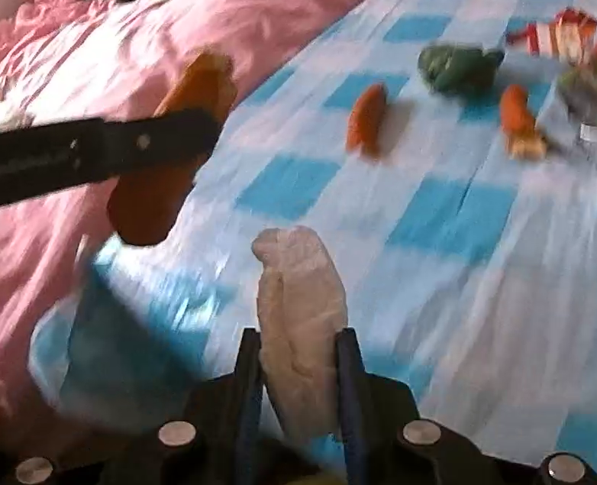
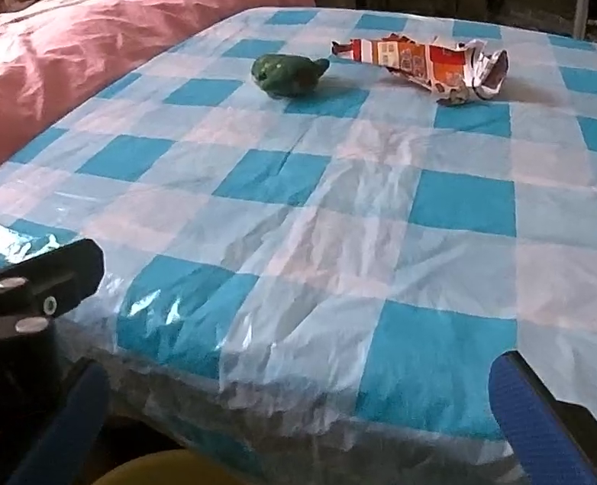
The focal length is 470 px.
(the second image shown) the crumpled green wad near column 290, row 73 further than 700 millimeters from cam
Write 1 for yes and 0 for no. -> 0
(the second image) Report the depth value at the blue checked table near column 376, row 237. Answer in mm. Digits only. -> 222
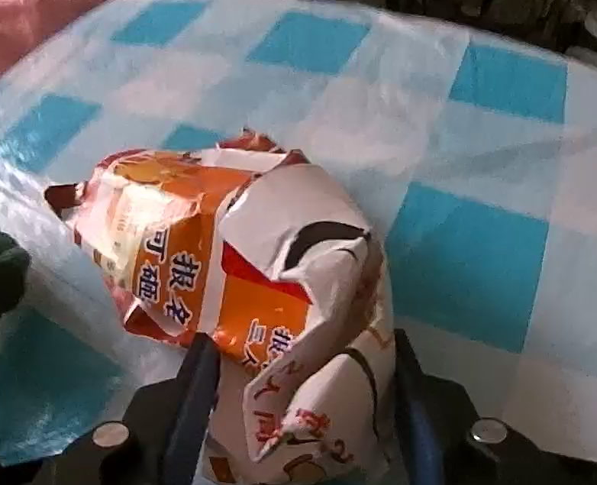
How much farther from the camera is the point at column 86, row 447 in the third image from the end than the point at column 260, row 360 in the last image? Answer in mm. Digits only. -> 208
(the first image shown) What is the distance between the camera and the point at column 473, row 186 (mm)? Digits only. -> 238
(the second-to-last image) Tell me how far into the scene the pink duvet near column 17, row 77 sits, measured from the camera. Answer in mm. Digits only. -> 374
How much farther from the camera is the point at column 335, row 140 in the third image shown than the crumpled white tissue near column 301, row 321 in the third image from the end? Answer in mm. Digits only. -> 70
